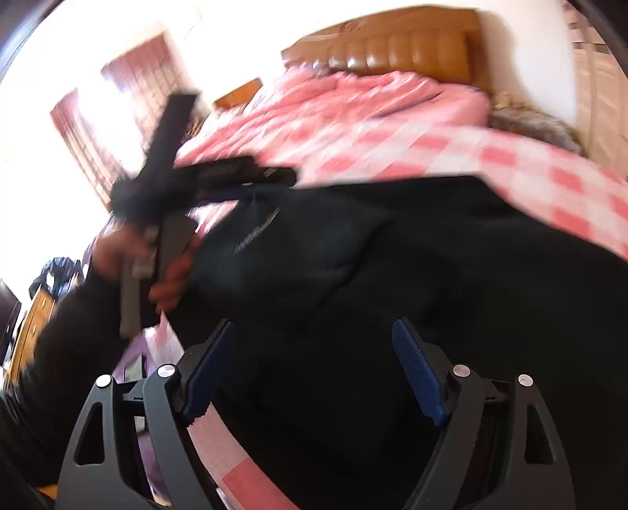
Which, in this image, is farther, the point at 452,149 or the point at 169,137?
the point at 452,149

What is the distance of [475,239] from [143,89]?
462.8 centimetres

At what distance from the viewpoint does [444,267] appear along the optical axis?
0.542 ft

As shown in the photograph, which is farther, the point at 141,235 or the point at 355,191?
the point at 355,191

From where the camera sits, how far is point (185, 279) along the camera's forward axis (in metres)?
0.20

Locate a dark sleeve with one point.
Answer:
(67, 341)

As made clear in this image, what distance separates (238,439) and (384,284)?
0.513 feet

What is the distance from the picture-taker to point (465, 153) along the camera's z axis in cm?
27.4

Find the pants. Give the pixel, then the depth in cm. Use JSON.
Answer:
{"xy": [412, 275], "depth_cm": 17.3}

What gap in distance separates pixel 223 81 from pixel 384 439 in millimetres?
3920

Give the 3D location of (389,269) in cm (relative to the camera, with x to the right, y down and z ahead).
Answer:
(6.0, 0.7, 18.4)

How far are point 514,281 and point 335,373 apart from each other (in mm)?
143

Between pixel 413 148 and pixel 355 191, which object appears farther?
pixel 413 148

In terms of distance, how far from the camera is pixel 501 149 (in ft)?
0.84

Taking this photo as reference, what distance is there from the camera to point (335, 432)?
0.388 ft

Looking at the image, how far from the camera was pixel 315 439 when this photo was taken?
4.66 inches

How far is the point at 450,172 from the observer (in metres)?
0.26

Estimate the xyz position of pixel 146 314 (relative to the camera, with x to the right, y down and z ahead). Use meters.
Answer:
(-0.143, 0.046, 0.171)

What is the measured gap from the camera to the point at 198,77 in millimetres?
2869
